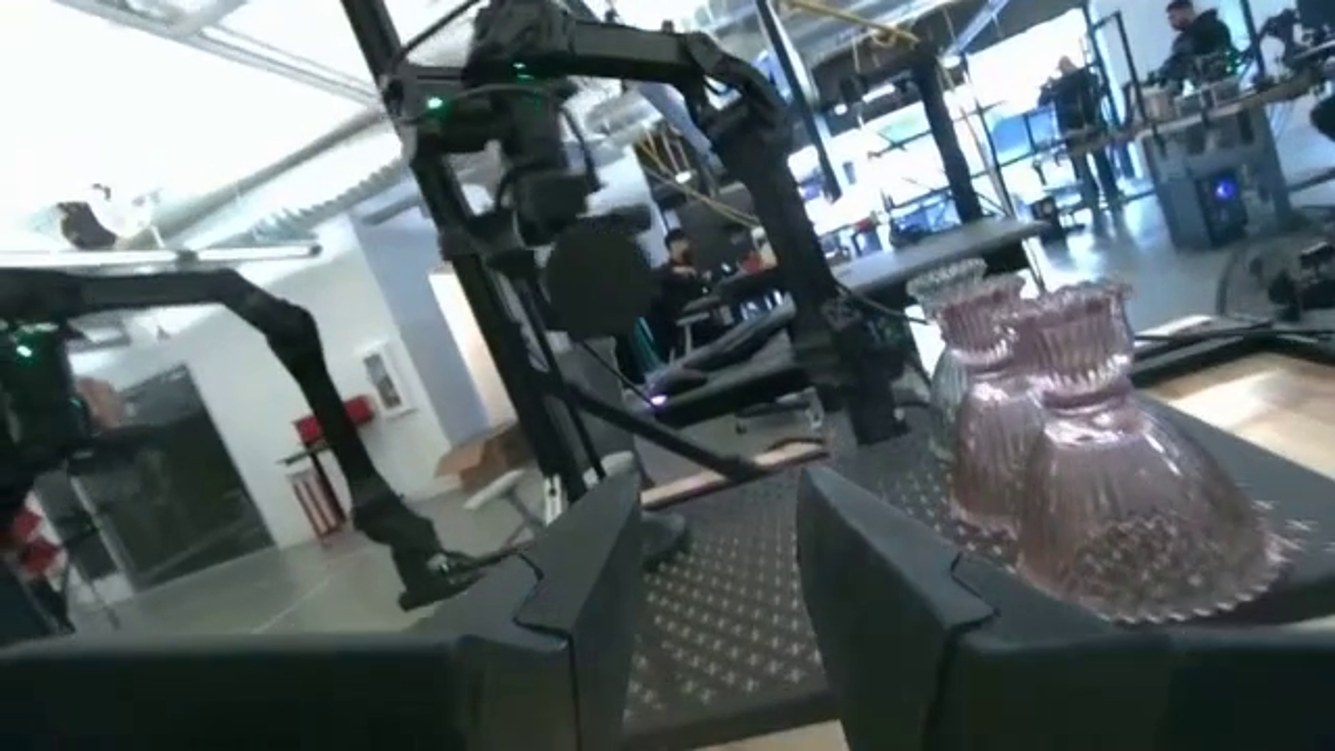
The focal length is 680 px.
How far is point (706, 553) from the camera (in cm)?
34.8
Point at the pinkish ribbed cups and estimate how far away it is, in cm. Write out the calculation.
Pixel: (1085, 451)
Edge pixels: (1016, 342), (1183, 614)
Span in the image = √((1183 - 1016)² + (614 - 342)²) = 319 px
True span ≈ 8.7 cm
Depth = focal length · true span / span in the image = 680 · 8.7 / 319 = 18.5 cm
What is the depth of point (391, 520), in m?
0.840
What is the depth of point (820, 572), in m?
0.093
